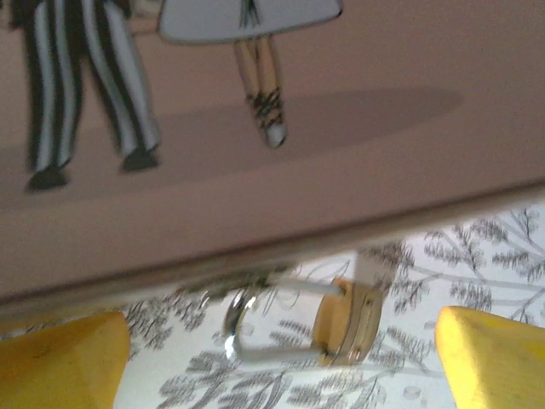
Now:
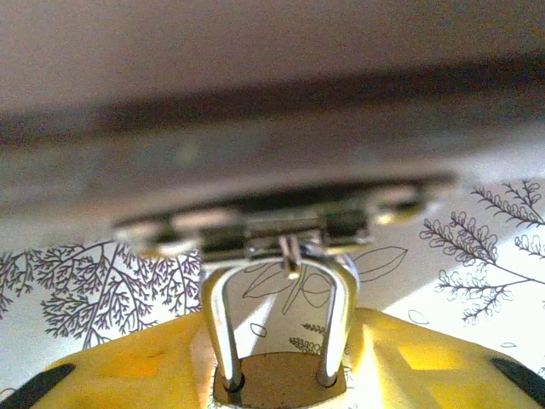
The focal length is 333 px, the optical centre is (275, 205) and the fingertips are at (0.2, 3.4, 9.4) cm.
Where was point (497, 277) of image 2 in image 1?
[416, 275]
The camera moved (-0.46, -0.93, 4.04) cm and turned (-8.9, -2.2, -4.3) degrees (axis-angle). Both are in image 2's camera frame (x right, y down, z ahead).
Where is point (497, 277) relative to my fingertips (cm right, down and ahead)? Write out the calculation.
In image 1: (416, 275)
Lens distortion: small
With the camera's turn undone = (416, 275) rotated by (8.9, 2.2, 4.3) degrees = (424, 234)
Disparity in x = 424 - 497 = -73 px
Pixels from centre = 424 - 275 = 149 px
Depth = (focal length · move right - pixels from centre · move ahead) / disparity = (333 · (-0.46) - 149 · 4.04) / (-73) = (-153.18 - 601.96) / (-73) = -755.14 / (-73) = 10.3 cm
Right of the camera ≈ 7.0 cm
Down from the camera ≈ 2.3 cm
Offset = (right, down, depth) - fingertips = (7.0, 2.3, 10.3) - (0.2, 3.4, 9.4) = (6.8, -1.1, 0.9) cm
Between the fingers? no
